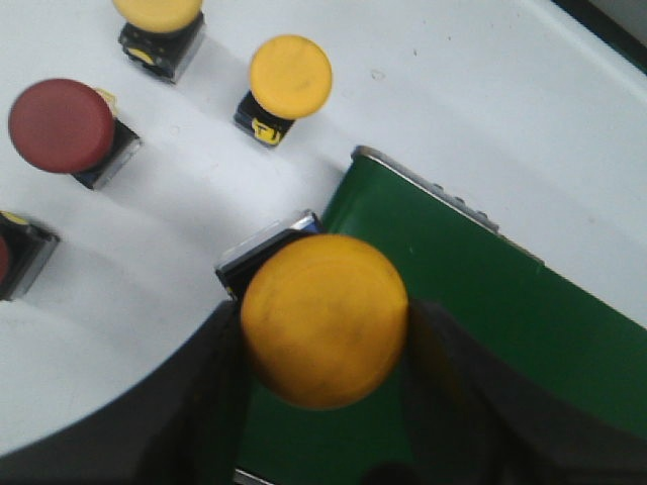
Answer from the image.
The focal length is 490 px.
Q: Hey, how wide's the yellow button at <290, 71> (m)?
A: 0.037 metres
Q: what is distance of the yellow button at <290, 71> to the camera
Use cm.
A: 22.1 centimetres
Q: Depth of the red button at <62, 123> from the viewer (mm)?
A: 197 millimetres
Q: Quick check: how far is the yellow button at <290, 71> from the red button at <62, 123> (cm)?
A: 9.6 centimetres
